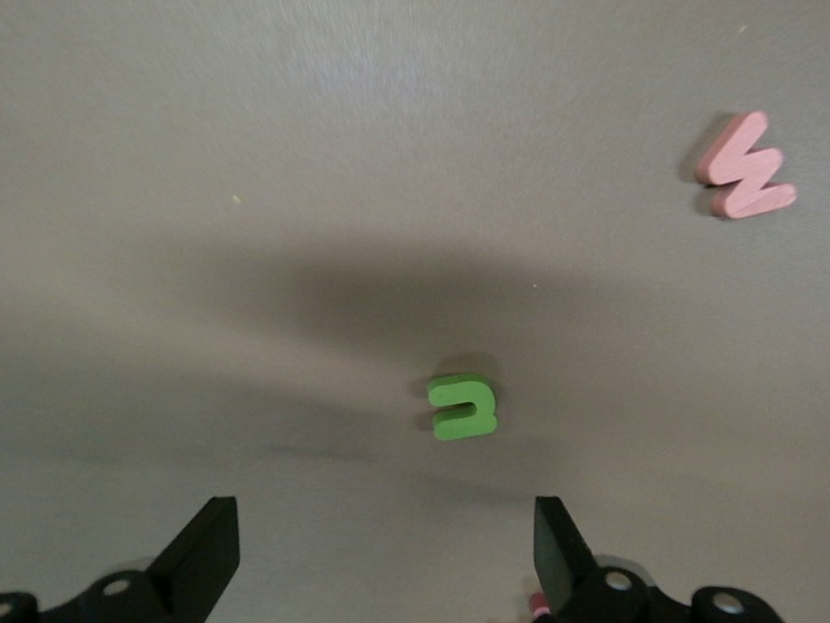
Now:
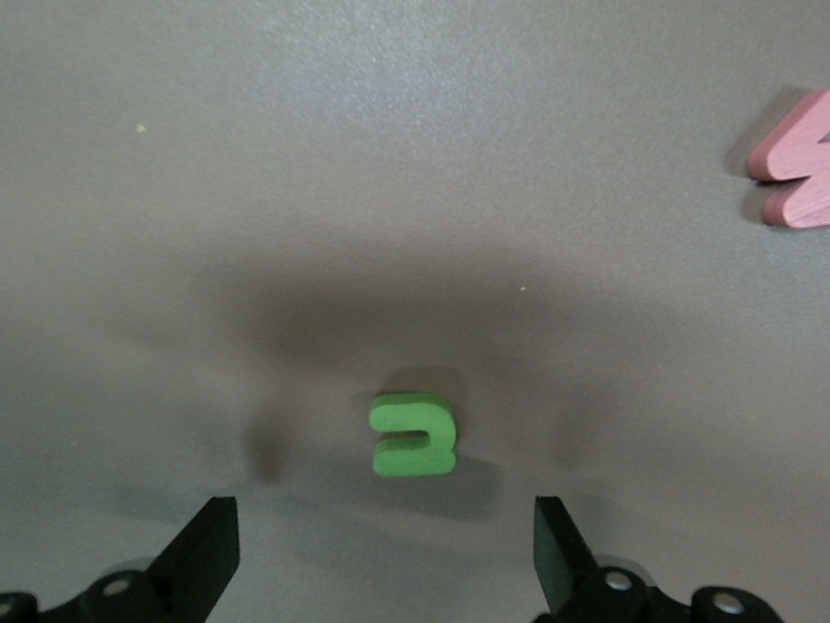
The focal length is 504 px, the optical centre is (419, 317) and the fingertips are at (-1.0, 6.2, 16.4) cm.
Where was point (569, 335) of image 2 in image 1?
[574, 317]
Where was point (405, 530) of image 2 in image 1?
[462, 481]
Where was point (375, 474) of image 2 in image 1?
[436, 439]
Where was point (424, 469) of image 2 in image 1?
[473, 431]
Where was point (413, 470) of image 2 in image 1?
[465, 433]
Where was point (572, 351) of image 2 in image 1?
[578, 330]
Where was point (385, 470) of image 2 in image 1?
[444, 435]
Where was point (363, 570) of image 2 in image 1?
[431, 516]
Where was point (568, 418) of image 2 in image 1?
[582, 385]
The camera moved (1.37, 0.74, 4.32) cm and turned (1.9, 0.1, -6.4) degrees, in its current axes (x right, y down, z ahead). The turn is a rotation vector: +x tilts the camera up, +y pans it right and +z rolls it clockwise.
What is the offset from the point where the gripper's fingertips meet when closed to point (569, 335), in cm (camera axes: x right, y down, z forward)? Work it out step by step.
In image 1: (574, 317)
Lens distortion: small
With the camera's turn undone = (574, 317) rotated by (-1.9, -0.1, 6.4) degrees = (571, 351)
Disparity in y = 351 - 335 = 16 px
Pixels from centre = 351 - 317 = 34 px
Depth = (focal length * move down - pixels from centre * move ahead) / disparity = (504 * 0.74 - 34 * 4.32) / 16 = (372.96 - 146.88) / 16 = 226.08 / 16 = 14.1 cm
Right of the camera = (x - centre x) * depth / focal length = (569 - 419) * 14.1 / 504 = 4.2 cm
Down from the camera = (y - centre y) * depth / focal length = (335 - 317) * 14.1 / 504 = 0.5 cm
From the fingertips = (right, down, depth) - fingertips = (4.2, 0.5, 14.1) - (-1.0, 6.2, 16.4) = (5.2, -5.7, -2.3) cm
If I closed now, would that point be between the fingertips? no
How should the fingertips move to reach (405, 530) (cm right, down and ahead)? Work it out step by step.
In image 1: (462, 481)
Lens distortion: small
With the camera's turn undone = (462, 481) rotated by (-1.9, -0.1, 6.4) degrees = (442, 503)
Disparity in x = 442 - 405 = 37 px
Pixels from centre = 442 - 419 = 23 px
Depth = (focal length * move right - pixels from centre * move ahead) / disparity = (504 * 1.37 - 23 * 4.32) / 37 = (690.48 - 99.36) / 37 = 591.12 / 37 = 16.0 cm
Right of the camera = (x - centre x) * depth / focal length = (405 - 419) * 16.0 / 504 = -0.4 cm
Down from the camera = (y - centre y) * depth / focal length = (530 - 317) * 16.0 / 504 = 6.8 cm
From the fingertips = (right, down, depth) - fingertips = (-0.4, 6.8, 16.0) - (-1.0, 6.2, 16.4) = (0.6, 0.6, -0.4) cm
If I closed now, would that point be between the fingertips? yes
